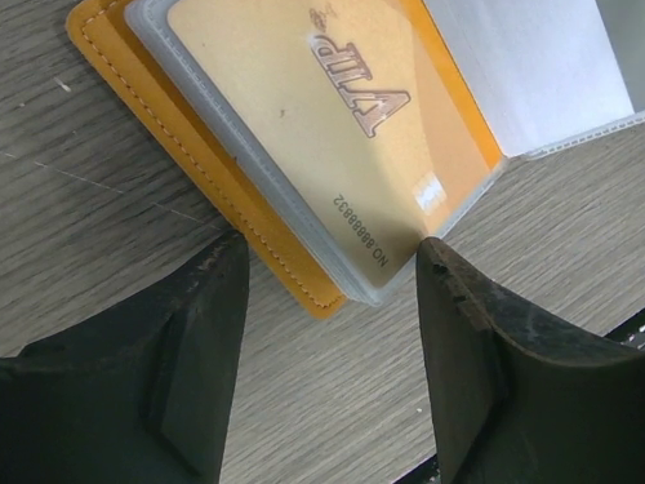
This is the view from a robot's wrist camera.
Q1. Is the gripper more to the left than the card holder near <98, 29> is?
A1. no

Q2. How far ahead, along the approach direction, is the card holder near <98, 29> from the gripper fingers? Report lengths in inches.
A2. 0.6 in

